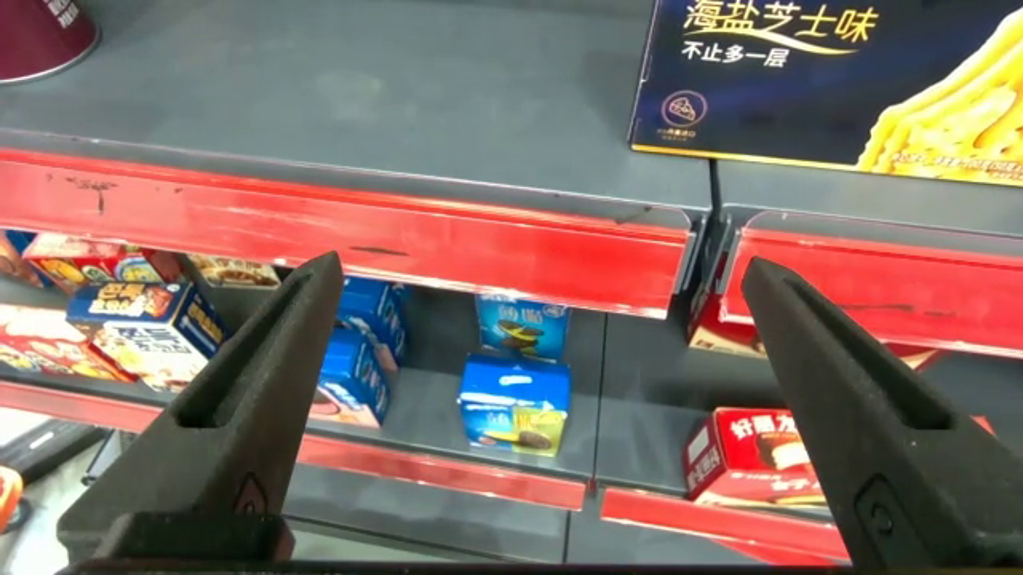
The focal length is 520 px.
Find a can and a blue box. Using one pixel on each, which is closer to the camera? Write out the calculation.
Can: at (48, 29), depth ≈ 25.8 cm
Blue box: at (513, 398), depth ≈ 47.1 cm
Depths: 25.8 < 47.1
Closer to the camera: can
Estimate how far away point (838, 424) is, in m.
0.087
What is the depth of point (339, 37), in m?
0.278
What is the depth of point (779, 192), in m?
0.207
